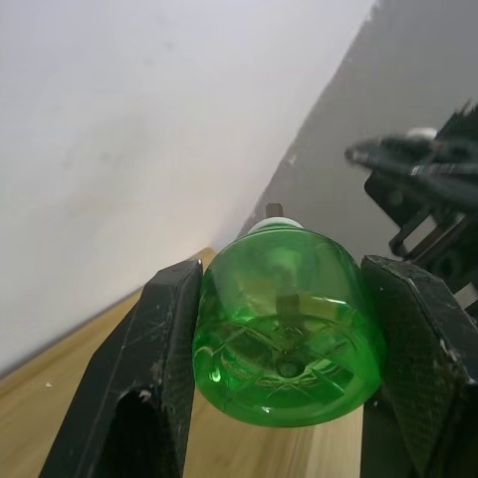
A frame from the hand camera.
How far is the green translucent liquid bottle seen at column 288, row 348 from where the picture was taken? I need it in metres. Reply in plain English. -> The camera is 0.082 m from the green translucent liquid bottle seen at column 288, row 348.
What's the minimum gripper opening that fits around the green translucent liquid bottle seen at column 288, row 348? I need it in metres. Reply in plain English. -> Probably around 0.039 m.
